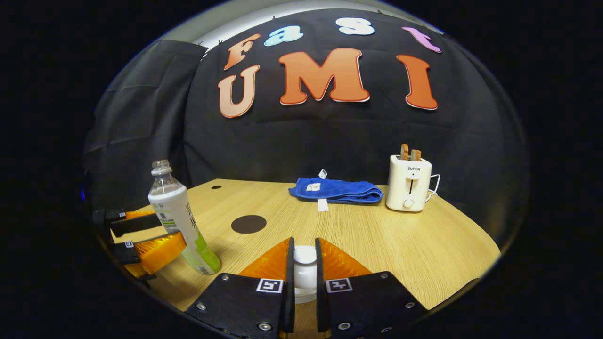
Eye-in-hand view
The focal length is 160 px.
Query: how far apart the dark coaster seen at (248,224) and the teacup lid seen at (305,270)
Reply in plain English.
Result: That's roughly 10.5 inches.
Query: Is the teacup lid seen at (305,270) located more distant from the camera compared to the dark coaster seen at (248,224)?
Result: no
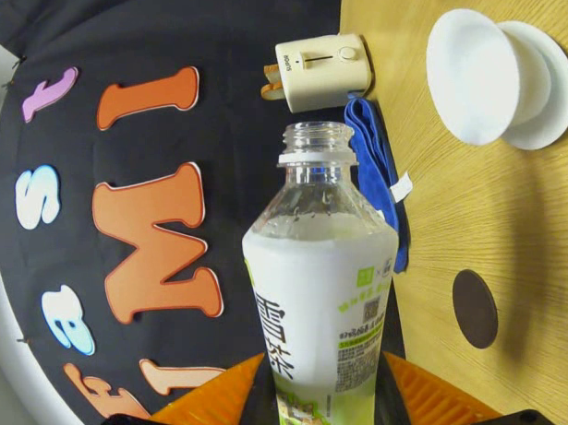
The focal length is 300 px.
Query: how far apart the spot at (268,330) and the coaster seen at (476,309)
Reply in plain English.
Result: That's roughly 9.5 inches.
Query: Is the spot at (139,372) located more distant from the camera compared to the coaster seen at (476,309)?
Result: yes
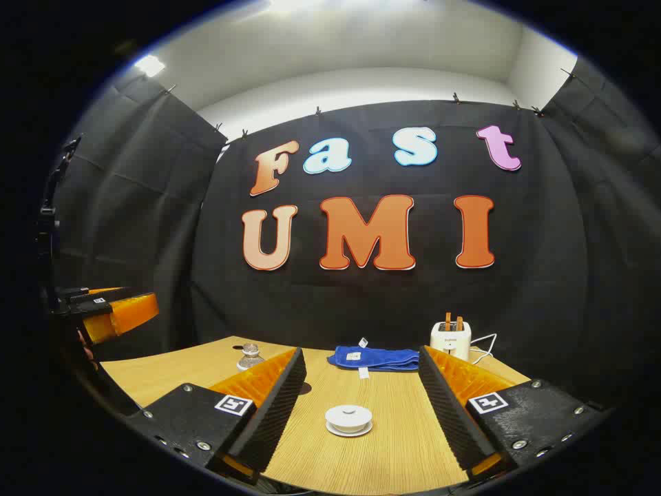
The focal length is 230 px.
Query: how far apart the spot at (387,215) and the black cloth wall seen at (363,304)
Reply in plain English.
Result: That's roughly 14.7 inches.
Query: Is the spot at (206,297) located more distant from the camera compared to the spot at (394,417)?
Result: yes
